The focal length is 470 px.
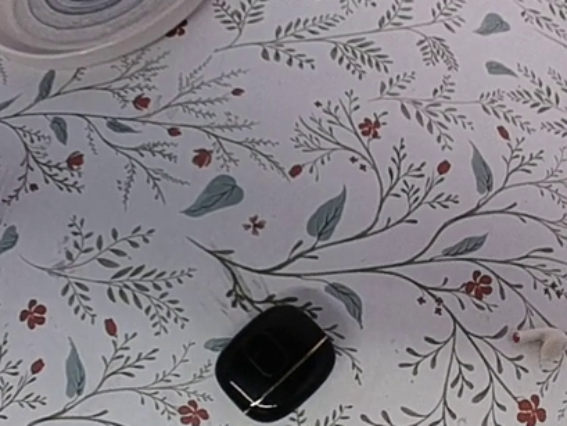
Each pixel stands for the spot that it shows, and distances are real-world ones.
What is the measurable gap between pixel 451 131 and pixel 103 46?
21.1 centimetres

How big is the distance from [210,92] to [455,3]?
7.27 inches

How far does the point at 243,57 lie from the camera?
0.282m

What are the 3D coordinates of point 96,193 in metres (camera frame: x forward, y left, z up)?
(0.253, 0.105, 0.012)

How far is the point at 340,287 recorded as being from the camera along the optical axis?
23.7 cm

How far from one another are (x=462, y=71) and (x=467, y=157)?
2.41 inches

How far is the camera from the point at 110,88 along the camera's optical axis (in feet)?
0.906

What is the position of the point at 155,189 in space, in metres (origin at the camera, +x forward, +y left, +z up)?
(0.254, 0.070, 0.013)

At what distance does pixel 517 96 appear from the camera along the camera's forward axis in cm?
27.6

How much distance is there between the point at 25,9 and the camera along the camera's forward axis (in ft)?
0.953

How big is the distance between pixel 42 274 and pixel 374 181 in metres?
0.192

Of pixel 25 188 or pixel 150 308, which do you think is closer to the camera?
pixel 150 308

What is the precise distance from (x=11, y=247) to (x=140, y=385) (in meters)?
0.112

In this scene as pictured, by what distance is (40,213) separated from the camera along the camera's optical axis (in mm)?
250

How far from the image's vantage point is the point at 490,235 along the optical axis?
24.6 centimetres

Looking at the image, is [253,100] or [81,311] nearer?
[81,311]

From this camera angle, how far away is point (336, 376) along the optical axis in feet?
0.731

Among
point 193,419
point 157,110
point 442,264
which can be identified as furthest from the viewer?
point 157,110

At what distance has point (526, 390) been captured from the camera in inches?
8.63

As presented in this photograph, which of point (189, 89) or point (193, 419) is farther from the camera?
point (189, 89)

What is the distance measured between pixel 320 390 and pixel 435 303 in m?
0.074

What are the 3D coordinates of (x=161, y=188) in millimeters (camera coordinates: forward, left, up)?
(254, 67, 14)

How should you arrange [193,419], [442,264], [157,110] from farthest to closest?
[157,110]
[442,264]
[193,419]
